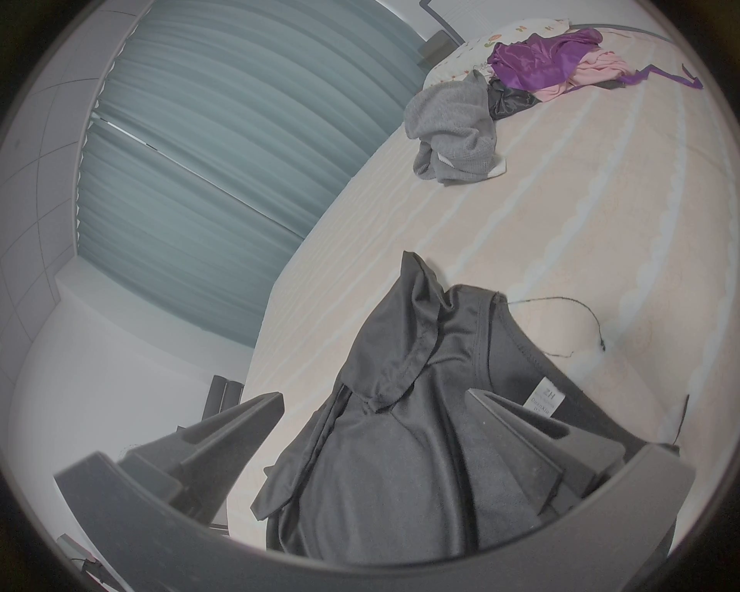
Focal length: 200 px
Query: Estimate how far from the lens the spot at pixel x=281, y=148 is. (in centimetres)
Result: About 105.4 cm.
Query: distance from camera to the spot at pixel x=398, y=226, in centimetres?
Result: About 33.7 cm.
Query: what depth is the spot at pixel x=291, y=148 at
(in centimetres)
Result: About 106.4 cm.
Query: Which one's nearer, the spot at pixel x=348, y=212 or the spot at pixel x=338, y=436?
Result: The spot at pixel x=338, y=436.
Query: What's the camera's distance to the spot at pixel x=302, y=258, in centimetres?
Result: About 92.1 cm.
